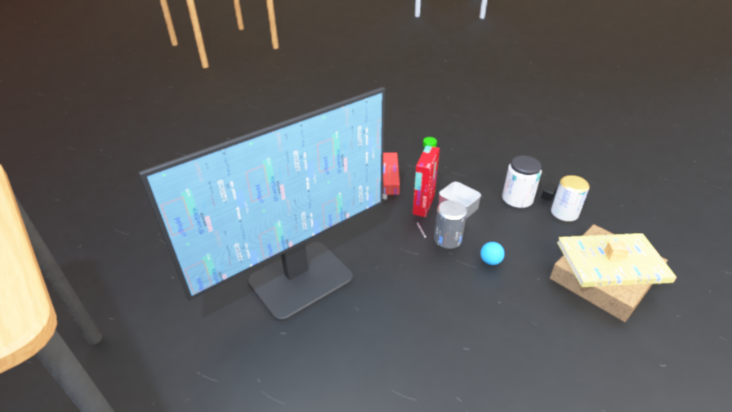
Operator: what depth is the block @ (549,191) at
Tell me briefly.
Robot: The block @ (549,191) sits about 135.1 centimeters away.
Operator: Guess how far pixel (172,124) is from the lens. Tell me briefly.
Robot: Close to 174.0 centimeters.
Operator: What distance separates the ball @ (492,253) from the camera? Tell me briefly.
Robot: It's about 113.0 centimeters away.
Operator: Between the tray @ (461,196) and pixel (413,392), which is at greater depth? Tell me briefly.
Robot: The tray @ (461,196) is the more distant one.
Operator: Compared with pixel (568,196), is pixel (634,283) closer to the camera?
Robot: Yes.
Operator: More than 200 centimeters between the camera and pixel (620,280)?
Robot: No.
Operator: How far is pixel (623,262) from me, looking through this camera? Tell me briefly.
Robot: About 107.4 centimeters.
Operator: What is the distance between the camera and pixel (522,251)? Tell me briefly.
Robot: 120.2 centimeters or so.
